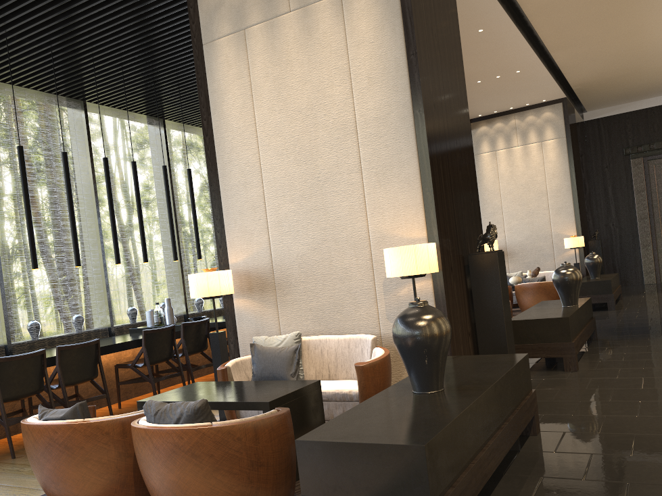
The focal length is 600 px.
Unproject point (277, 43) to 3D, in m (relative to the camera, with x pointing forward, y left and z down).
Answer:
(5.15, 0.45, -1.72)

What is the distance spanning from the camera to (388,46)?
4.66 meters

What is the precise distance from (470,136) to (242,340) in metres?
2.80

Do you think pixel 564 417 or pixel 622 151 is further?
pixel 622 151

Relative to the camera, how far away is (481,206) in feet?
43.6

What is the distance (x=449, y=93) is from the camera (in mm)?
5131

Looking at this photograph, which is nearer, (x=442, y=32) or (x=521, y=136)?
(x=442, y=32)

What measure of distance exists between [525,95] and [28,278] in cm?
938

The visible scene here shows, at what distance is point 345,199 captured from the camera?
487cm

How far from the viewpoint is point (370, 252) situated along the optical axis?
15.7 ft

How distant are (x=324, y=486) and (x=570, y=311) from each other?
433cm

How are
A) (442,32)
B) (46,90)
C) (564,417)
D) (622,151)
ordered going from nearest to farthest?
(564,417), (442,32), (46,90), (622,151)

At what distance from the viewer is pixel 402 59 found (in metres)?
4.61

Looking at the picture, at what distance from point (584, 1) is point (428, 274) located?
5.69 metres

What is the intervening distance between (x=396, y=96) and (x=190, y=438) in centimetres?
307

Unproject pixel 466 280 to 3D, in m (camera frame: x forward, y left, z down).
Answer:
(4.96, -1.12, 0.27)

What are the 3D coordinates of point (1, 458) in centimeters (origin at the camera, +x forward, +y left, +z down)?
(482, 269, 172)

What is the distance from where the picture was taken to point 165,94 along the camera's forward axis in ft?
27.9

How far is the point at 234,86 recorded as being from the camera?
5384 mm

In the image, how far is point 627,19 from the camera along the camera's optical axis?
9028mm

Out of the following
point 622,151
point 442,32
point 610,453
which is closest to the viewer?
point 610,453

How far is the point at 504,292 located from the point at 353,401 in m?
1.58

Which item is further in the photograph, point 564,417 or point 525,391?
point 564,417
